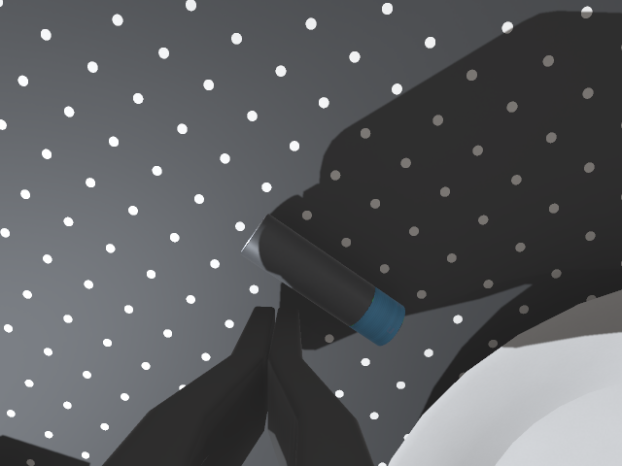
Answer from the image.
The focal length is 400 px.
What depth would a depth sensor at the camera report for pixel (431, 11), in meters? 0.109
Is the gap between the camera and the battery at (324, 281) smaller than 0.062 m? no
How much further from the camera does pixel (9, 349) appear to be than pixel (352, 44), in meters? 0.025
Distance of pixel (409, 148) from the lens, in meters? 0.117
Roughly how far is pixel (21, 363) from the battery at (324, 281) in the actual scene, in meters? 0.109
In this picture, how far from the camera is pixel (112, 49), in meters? 0.113
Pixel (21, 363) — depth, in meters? 0.137
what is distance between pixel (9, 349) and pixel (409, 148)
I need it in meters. 0.146
